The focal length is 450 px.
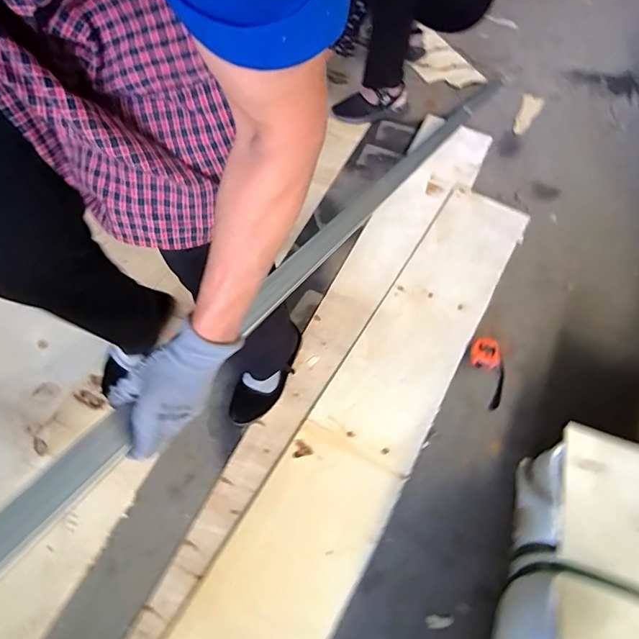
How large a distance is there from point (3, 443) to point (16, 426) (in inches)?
1.44

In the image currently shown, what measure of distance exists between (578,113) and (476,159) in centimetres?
58.0

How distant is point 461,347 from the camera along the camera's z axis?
3.419 feet

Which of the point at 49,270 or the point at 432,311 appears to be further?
the point at 432,311

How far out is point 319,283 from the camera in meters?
1.13

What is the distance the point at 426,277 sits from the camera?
1.14m

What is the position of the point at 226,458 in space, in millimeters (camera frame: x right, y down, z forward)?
(-183, 272, 881)

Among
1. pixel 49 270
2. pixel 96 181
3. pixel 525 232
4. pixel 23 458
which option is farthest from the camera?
pixel 525 232

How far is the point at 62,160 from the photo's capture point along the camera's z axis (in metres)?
0.48

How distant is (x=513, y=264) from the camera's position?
1.19 m

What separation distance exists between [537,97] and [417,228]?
86.6 centimetres

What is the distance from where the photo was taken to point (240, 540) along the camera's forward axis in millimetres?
799

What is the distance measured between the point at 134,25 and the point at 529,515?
0.78m

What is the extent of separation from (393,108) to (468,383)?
97.2cm

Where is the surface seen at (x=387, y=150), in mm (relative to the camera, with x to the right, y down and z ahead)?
(218, -543, 1416)

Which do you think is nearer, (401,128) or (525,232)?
(525,232)

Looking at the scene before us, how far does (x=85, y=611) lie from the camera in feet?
2.44

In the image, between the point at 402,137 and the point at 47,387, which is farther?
the point at 402,137

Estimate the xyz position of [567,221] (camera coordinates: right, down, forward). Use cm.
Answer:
(71.7, -28.4, 127.5)

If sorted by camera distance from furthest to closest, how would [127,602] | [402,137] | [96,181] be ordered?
[402,137] > [127,602] > [96,181]

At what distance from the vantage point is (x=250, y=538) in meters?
0.80

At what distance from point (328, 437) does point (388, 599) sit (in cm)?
29.3

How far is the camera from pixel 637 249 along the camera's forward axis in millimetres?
1192
